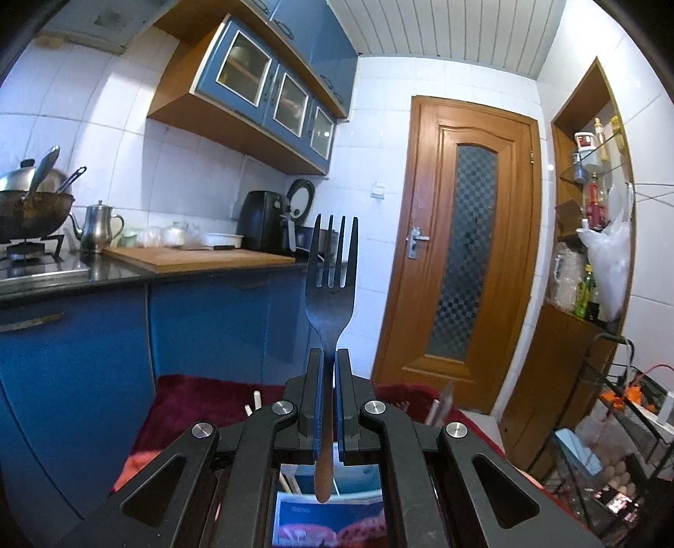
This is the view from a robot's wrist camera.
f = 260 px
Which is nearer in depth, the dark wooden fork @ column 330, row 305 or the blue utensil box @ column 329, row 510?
The dark wooden fork.
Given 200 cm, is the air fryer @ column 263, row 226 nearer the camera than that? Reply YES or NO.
YES.
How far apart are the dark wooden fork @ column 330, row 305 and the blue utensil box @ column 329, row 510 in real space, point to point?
16.4 cm.
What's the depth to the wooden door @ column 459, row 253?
133.5 cm.
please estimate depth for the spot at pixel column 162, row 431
27.9 cm.
